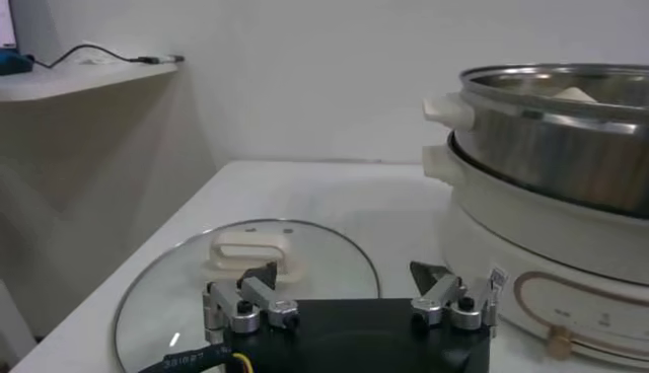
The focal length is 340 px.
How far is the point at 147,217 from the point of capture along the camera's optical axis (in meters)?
0.878

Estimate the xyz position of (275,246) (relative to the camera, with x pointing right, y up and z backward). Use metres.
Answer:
(-0.052, -0.058, -0.355)

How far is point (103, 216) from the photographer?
896mm

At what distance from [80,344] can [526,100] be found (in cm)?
45.7

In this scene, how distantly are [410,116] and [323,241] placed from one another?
1.181 ft

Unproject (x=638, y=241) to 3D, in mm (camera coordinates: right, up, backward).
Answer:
(222, -35, -235)

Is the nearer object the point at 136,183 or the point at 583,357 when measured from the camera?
the point at 583,357

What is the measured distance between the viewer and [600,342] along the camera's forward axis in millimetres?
276

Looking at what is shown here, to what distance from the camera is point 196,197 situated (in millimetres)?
609

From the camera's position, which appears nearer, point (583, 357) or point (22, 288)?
point (583, 357)

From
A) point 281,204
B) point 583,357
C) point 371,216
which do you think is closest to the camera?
point 583,357

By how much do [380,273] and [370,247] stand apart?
53 mm

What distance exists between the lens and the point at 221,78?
2.311 ft

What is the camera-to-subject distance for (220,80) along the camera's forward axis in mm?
707

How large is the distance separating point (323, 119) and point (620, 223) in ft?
1.802

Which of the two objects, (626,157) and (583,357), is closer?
(626,157)

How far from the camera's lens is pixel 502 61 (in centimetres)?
61.8

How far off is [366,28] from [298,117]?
0.716ft

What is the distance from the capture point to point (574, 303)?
10.81 inches

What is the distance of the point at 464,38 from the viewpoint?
2.004 feet

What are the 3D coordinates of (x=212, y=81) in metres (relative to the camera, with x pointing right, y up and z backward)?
(-0.239, 0.235, -0.710)

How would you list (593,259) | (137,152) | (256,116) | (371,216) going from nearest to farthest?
(593,259), (371,216), (256,116), (137,152)

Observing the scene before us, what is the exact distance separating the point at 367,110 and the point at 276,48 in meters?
0.222
